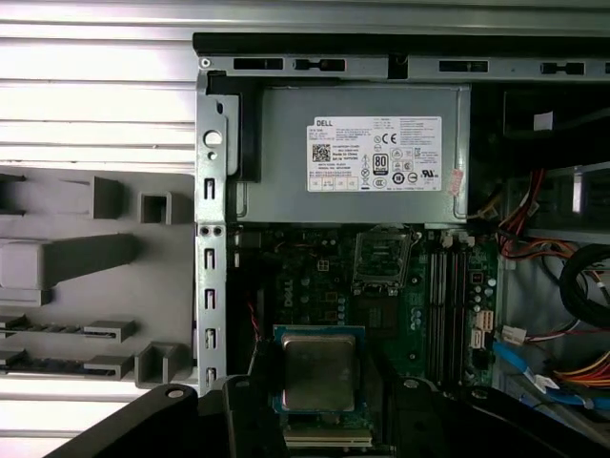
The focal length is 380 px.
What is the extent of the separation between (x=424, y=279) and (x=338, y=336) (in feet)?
0.765

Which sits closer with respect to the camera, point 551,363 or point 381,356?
point 381,356

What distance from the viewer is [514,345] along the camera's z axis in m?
0.379

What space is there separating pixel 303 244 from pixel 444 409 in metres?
0.259

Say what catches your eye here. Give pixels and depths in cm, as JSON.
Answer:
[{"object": "cpu", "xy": [317, 372], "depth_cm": 15.4}, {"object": "socket", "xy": [380, 258], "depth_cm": 36.2}]

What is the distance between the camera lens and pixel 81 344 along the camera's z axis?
0.378 meters

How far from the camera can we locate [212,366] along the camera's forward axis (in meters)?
0.209

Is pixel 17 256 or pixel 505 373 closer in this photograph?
pixel 17 256

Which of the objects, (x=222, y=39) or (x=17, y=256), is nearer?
(x=222, y=39)

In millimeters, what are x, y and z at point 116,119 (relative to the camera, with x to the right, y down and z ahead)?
(-185, -116, 372)

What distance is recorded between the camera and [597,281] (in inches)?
12.67

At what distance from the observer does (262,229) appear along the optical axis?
362mm

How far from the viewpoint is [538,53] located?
204 millimetres

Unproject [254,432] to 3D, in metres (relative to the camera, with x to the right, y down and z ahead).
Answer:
(-0.011, 0.044, 0.084)

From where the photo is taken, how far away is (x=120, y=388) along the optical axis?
0.387m

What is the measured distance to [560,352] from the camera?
383 mm

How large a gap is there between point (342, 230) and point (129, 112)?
0.241 metres

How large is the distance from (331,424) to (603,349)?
0.288 m
